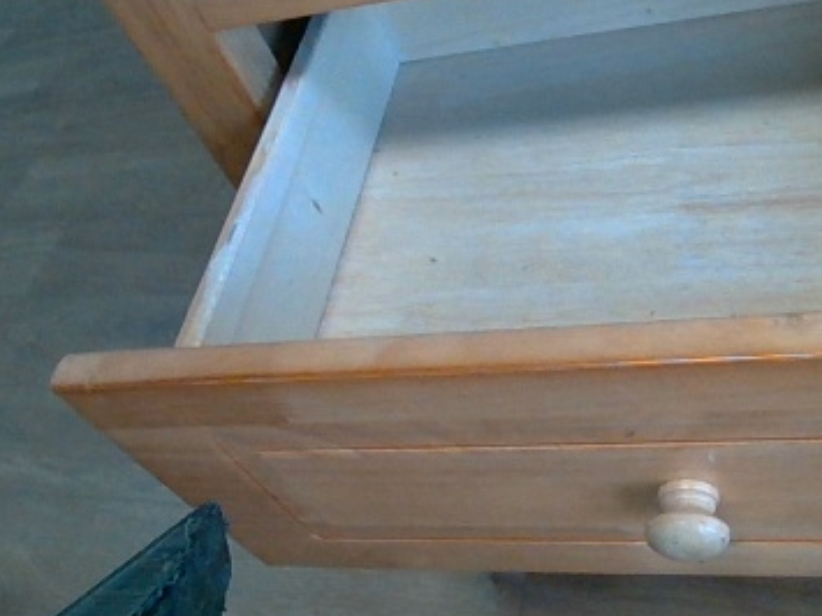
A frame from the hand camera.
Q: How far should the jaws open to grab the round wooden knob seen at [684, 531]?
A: Around 20 mm
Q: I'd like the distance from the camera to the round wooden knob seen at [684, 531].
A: Around 264 mm
